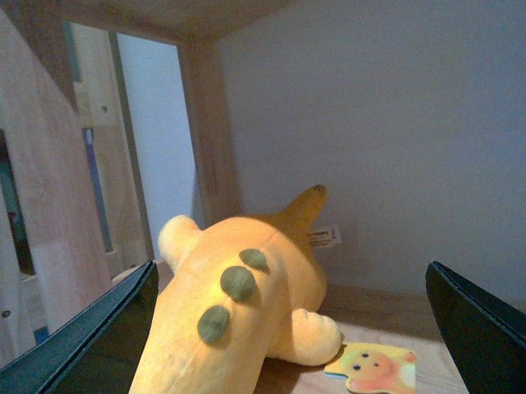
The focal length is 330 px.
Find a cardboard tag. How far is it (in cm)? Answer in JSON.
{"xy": [375, 368], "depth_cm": 28.3}
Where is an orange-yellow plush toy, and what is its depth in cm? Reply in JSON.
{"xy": [238, 304], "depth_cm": 22.8}
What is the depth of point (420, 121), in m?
0.388
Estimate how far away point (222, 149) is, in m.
0.575
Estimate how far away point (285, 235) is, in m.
0.323
